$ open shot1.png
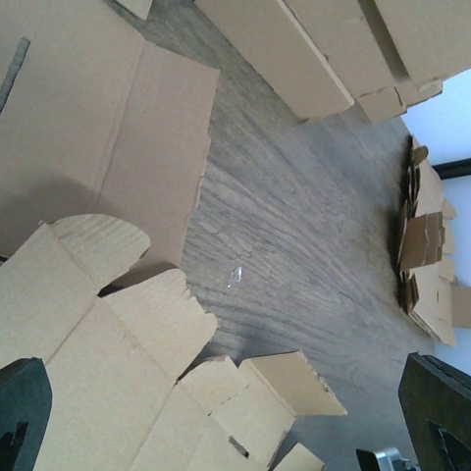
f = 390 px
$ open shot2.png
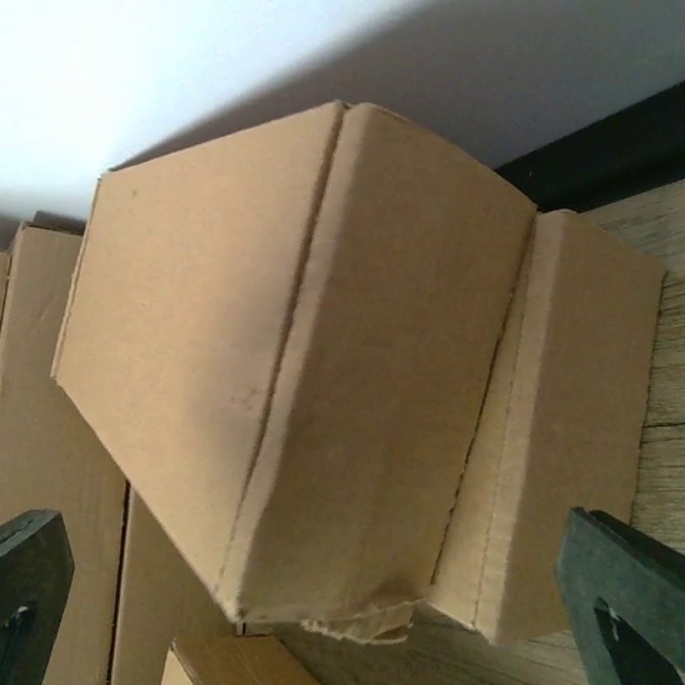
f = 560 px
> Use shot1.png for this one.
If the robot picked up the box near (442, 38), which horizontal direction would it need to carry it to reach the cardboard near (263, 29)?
left
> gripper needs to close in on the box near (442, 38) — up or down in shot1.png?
up
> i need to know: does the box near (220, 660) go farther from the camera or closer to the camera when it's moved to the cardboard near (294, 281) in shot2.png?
closer
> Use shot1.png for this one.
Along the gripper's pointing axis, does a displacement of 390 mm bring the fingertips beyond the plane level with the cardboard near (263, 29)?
yes
